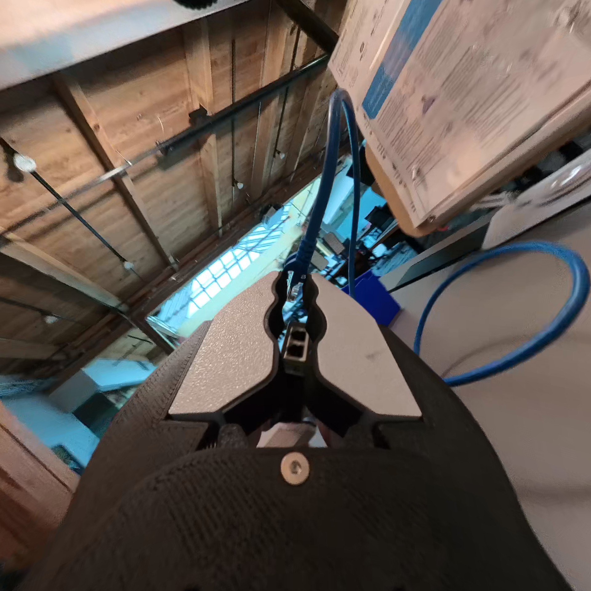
Query: Please report the distance between the lens and point (5,341).
Result: 11.2 feet
Query: Let me check the distance from point (80,116) to point (7,230).
Result: 3.7 feet
Query: Estimate the distance that separates point (31,517) and point (404,156).
Result: 3.5 feet
Query: Which has the larger depth value, point (404,156) or point (31,517)?
Result: Point (31,517)
Query: Between point (61,174) and point (80,116), what's closest to the camera?
Result: Point (80,116)
